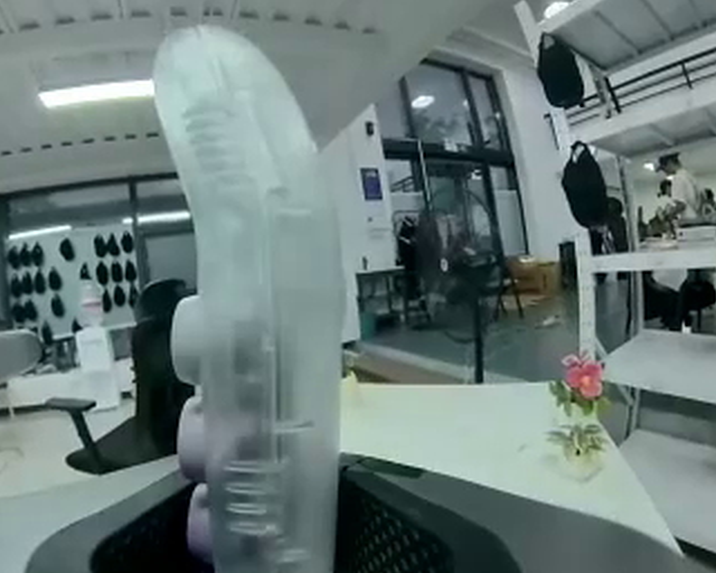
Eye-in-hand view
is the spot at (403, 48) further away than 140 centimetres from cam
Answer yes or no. Yes.
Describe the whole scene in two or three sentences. A translucent, finger-like gripper part with pale rounded bumps along one side stands in front of the camera in a workshop-like room. Behind it is a light-colored table with a pink flower in a small clear vase, along with a black office chair and a standing fan. White shelving with black items hanging from it is on the right, where people can be seen in the background, and more dark items hang in rows on the left.
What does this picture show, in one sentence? It shows a close view of a translucent gripper finger over a light-colored table holding a small vase with a pink flower, in a large room with shelves, a fan and an office chair.
